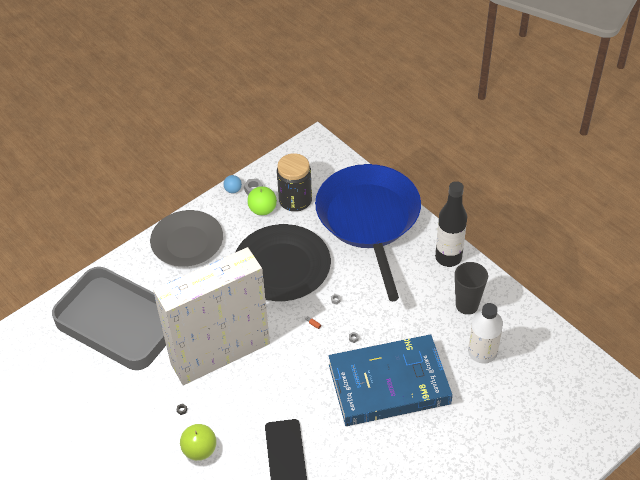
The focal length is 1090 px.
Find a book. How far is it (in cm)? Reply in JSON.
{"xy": [389, 380], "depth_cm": 217.8}
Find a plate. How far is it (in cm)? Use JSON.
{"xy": [186, 238], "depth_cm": 246.3}
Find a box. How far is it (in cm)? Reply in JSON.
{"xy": [213, 315], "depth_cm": 210.5}
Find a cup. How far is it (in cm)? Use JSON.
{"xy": [469, 286], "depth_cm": 232.1}
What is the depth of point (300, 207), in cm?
249.6
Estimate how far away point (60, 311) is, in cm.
233.5
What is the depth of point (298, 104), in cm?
386.1
